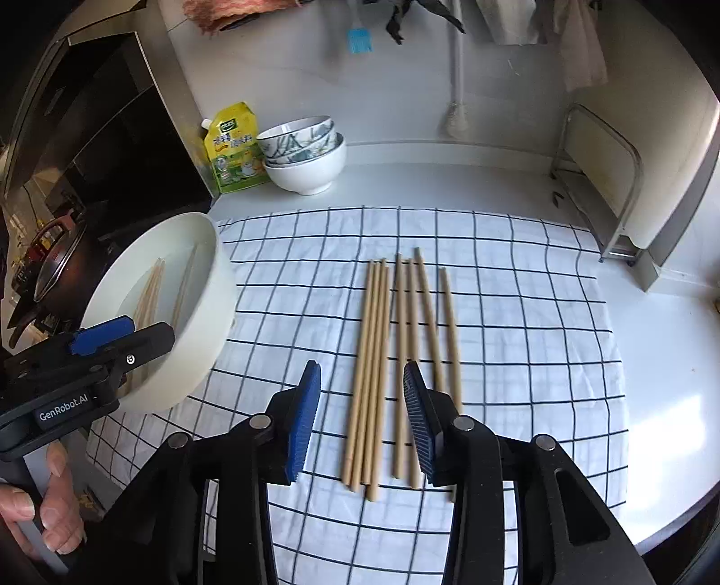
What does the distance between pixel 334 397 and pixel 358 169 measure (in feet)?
1.27

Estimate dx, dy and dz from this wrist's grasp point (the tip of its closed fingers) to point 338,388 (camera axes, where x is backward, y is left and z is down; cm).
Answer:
(-11.8, 2.2, 3.8)

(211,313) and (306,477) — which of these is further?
(211,313)

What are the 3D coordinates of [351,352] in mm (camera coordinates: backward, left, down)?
(-265, 10, 43)

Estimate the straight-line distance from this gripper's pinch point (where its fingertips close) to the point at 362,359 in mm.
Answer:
125

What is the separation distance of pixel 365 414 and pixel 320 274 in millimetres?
171

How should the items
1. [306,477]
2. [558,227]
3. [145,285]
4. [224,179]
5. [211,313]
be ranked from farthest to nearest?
[224,179] > [145,285] > [558,227] > [211,313] > [306,477]

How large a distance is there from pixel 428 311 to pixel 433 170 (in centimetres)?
28.9

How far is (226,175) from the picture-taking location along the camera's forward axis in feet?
1.53

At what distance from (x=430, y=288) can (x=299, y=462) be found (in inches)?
9.70

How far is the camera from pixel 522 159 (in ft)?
1.25

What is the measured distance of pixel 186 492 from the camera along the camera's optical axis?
0.05 m

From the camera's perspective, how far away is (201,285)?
0.32 meters

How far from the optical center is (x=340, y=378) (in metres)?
0.25

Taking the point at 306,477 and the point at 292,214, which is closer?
the point at 306,477

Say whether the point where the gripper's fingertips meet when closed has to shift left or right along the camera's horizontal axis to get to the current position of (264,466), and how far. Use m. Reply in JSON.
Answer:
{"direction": "left", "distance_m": 0.027}

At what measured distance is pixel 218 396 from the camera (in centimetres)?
25.5

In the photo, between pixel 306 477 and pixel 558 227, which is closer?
pixel 306 477

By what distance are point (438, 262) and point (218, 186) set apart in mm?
475

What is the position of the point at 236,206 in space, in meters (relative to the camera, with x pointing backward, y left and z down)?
(-0.458, 0.235, -0.190)

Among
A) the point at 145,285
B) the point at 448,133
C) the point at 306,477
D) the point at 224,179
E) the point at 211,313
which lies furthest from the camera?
the point at 224,179

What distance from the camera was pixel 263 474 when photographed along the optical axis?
6.2 centimetres

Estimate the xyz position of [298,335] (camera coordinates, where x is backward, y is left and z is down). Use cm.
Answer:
(-28.1, 6.5, 2.9)

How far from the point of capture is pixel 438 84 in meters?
0.32

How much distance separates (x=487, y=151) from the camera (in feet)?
1.28

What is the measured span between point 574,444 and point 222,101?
2.334ft

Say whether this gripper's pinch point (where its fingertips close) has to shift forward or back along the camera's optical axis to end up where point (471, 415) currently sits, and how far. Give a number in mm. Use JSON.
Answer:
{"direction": "forward", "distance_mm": 85}
